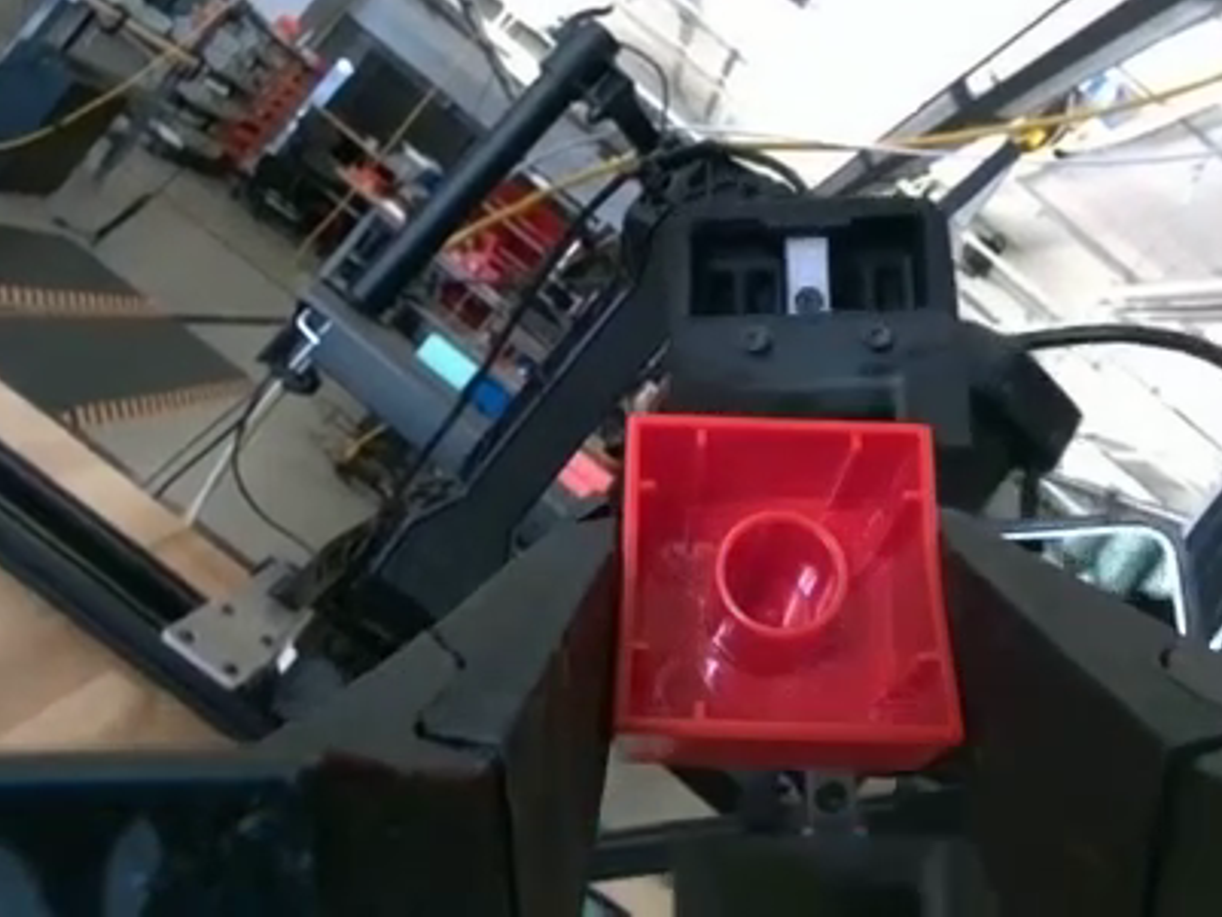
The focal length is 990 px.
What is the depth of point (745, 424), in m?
0.11
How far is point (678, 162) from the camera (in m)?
0.49
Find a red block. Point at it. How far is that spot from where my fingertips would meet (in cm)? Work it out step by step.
Where the fingertips would meet: pixel (773, 550), depth ≈ 11.0 cm
Red block: pixel (784, 641), depth ≈ 9.5 cm
Ahead = object depth - fingertip depth = 9.5 - 11.0 = -1.5 cm
Right of the fingertips ≈ 0.0 cm
Down from the fingertips ≈ 0.6 cm
Distance = √(ahead² + right² + down²) = √((-1.5)² + 0.0² + 0.6²) = 1.6 cm
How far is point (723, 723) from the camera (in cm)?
9.2
